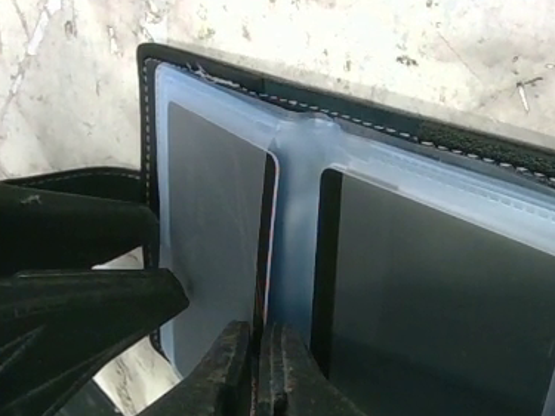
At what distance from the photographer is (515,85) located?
4.32 inches

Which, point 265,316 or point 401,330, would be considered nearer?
point 401,330

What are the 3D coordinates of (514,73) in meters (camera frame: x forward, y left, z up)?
(0.109, -0.040, 0.023)

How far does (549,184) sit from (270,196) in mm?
61

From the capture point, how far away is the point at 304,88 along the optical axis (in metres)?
0.145

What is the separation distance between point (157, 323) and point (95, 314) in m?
0.020

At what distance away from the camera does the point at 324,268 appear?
0.141m

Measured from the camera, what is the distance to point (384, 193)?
12.7 centimetres

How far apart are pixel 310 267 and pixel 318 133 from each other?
30 mm

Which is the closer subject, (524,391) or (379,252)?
(524,391)

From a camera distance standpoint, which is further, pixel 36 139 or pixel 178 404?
pixel 36 139

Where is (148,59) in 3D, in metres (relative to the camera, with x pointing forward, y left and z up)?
(0.186, 0.036, 0.042)

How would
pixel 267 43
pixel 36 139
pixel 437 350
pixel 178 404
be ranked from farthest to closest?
1. pixel 36 139
2. pixel 267 43
3. pixel 437 350
4. pixel 178 404

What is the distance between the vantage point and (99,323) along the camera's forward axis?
163mm

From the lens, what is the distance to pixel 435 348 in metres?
0.121

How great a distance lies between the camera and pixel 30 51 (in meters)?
0.255

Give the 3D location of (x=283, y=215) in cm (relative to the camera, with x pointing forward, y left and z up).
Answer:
(14.4, -0.1, -0.2)

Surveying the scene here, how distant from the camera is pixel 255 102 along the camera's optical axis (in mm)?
150

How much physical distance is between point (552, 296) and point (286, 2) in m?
0.086

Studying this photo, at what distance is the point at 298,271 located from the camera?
5.72 inches

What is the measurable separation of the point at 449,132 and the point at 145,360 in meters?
0.159

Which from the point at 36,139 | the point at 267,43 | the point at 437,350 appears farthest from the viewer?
the point at 36,139

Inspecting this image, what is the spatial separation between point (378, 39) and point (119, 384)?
7.44 inches
